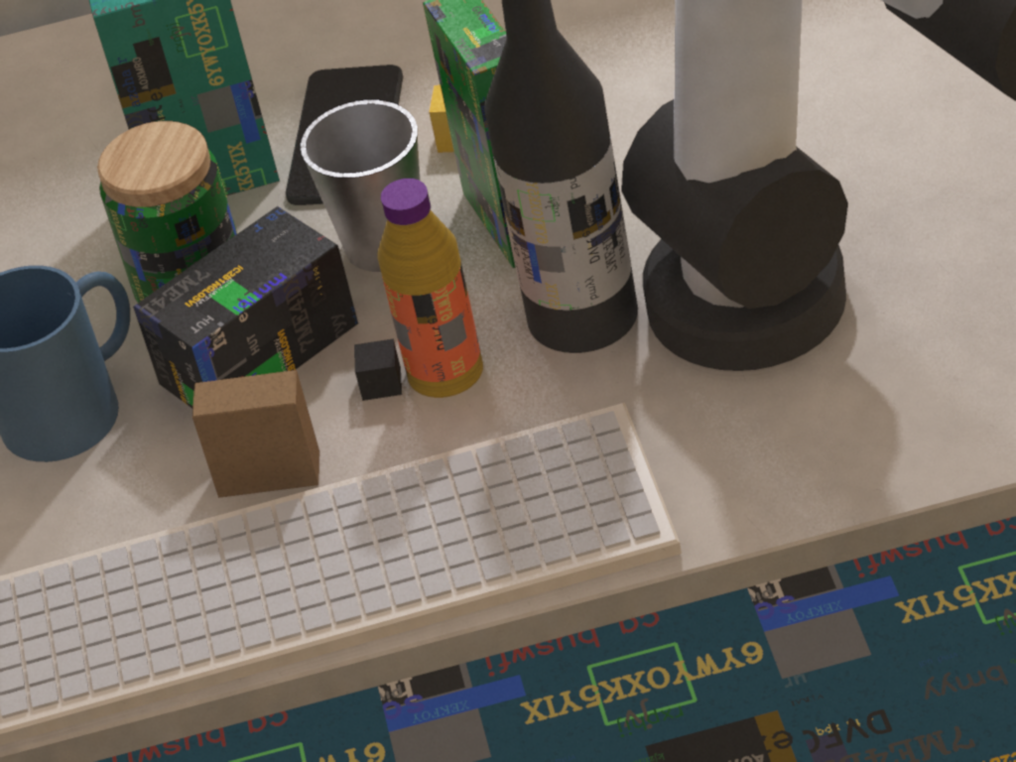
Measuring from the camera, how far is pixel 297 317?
1.848 m

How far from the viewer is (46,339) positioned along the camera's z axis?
1.776m

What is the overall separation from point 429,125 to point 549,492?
16.03 inches

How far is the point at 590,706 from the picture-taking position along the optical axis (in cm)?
273.3

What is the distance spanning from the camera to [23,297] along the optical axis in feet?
6.057

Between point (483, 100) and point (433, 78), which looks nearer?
point (483, 100)

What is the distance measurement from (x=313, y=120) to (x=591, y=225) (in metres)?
0.356

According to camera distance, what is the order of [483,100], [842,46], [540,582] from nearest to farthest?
[540,582] → [483,100] → [842,46]

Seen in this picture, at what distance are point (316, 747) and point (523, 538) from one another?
109.3 cm

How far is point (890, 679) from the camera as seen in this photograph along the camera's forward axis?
8.862 ft

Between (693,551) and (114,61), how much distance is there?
54.8cm

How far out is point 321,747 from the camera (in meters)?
2.747

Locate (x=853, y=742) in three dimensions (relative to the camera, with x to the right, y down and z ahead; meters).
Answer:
(0.332, 0.347, 2.653)

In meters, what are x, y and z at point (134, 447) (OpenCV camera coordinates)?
(-0.249, 0.045, 1.842)

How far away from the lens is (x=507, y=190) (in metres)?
1.764

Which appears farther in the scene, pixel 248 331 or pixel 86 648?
pixel 248 331

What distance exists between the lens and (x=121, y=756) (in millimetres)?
2778
